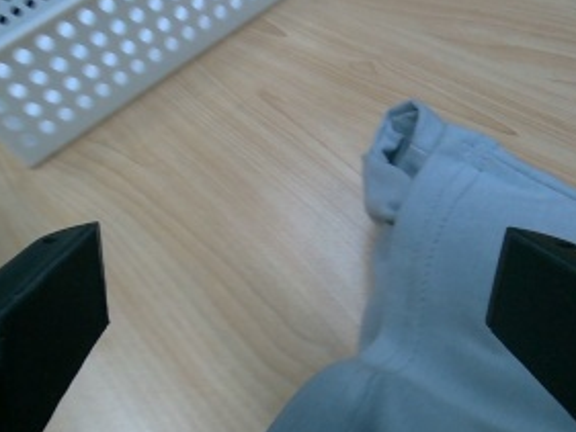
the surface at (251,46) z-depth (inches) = 13
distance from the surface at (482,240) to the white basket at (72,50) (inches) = 10
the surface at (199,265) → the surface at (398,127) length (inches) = 5
